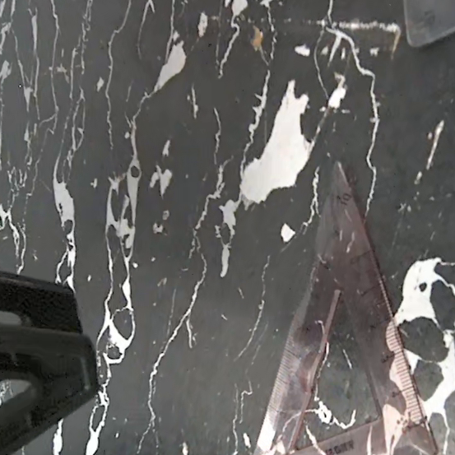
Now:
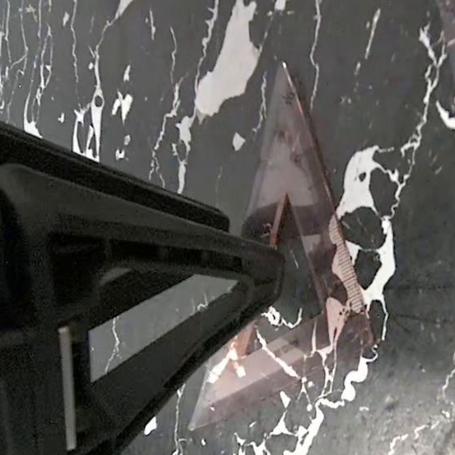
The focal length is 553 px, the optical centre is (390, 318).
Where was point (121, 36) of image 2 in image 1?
[160, 110]
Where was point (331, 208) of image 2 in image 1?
[388, 314]
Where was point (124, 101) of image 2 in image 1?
[163, 175]
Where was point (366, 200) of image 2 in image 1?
[427, 311]
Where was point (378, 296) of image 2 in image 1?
[439, 410]
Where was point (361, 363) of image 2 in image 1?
out of view
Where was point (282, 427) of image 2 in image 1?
out of view
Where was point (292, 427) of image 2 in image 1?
out of view
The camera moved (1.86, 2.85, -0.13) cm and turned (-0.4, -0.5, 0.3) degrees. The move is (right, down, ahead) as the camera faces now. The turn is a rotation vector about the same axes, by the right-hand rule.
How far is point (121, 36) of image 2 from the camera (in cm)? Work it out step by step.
Same point in image 1: (160, 110)
Lens distortion: small, but non-square pixels can throw off triangulation
Depth by eye ≈ 23.2 cm
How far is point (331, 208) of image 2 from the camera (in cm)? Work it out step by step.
Same point in image 1: (388, 314)
Lens distortion: small, but non-square pixels can throw off triangulation
Depth by eye ≈ 16.6 cm
